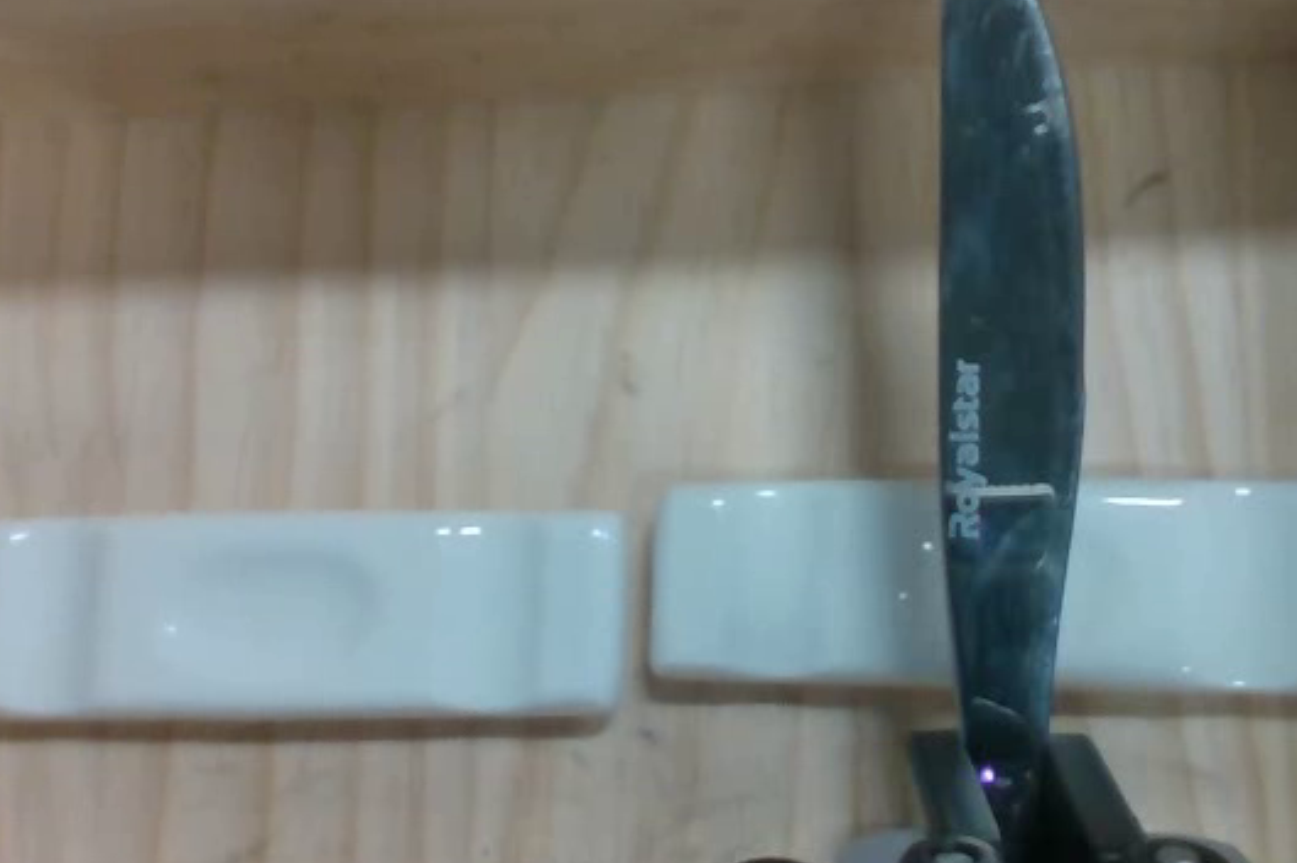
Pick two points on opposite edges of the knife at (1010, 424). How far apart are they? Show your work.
Actual size ≈ 1.7 cm
Edges: (940, 424), (1082, 424)
Size in the image = 1082 - 940 = 142 px
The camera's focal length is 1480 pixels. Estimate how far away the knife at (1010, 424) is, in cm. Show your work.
Distance from the camera = focal length · actual size / size in the image = 1480 · 1.7 / 142 = 17.7 cm
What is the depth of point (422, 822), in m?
0.245
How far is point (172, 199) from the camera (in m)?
0.271
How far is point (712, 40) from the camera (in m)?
0.251
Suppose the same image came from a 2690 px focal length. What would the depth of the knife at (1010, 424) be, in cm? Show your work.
Distance from the camera = focal length · actual size / size in the image = 2690 · 1.7 / 142 = 32.2 cm
